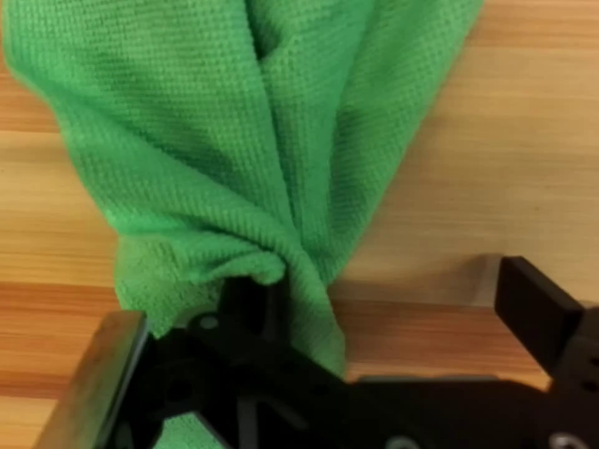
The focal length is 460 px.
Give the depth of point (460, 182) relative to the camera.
approx. 154 millimeters

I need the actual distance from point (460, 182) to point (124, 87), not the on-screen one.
approx. 111 millimeters

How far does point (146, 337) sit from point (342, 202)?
approx. 74 millimeters

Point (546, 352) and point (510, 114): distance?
approx. 73 millimeters

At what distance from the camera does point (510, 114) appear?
approx. 144 millimeters

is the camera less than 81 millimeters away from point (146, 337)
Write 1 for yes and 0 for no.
0

